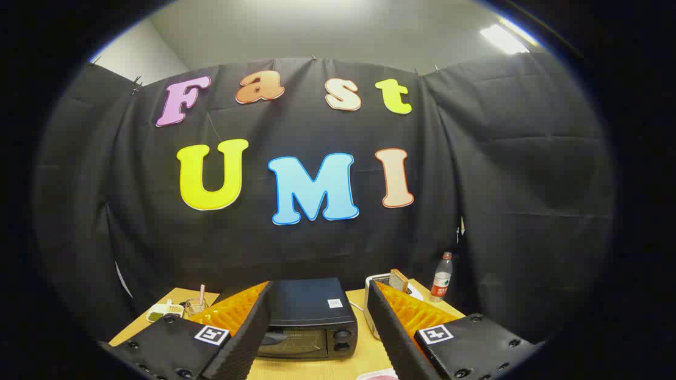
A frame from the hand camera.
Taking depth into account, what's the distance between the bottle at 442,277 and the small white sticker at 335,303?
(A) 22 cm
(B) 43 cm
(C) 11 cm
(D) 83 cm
B
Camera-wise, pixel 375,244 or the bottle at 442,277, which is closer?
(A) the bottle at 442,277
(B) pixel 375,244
A
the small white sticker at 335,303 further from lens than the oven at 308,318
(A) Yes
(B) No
A
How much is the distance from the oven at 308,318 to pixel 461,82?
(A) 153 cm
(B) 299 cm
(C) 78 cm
A
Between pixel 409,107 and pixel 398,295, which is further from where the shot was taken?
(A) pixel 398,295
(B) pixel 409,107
B
